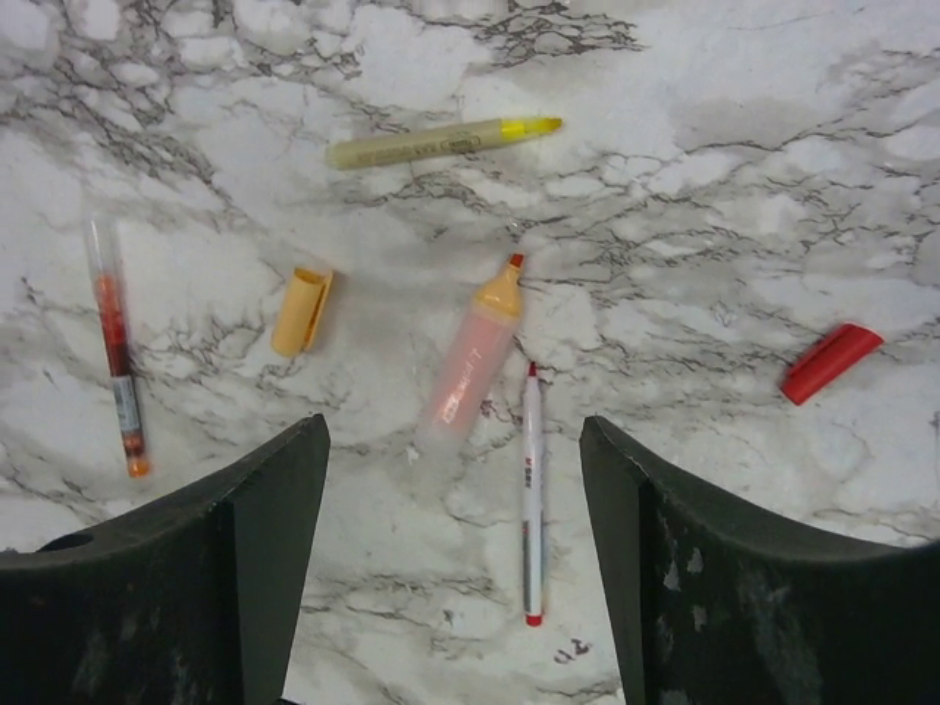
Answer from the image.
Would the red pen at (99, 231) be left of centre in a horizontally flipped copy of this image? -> No
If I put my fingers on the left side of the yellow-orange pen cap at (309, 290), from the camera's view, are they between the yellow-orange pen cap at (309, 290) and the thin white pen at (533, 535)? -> No
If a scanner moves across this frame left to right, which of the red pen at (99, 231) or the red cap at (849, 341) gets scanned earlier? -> The red pen
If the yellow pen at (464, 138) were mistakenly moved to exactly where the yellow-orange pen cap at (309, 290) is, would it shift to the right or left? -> Left
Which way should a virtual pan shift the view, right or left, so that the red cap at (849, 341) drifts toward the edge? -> Left
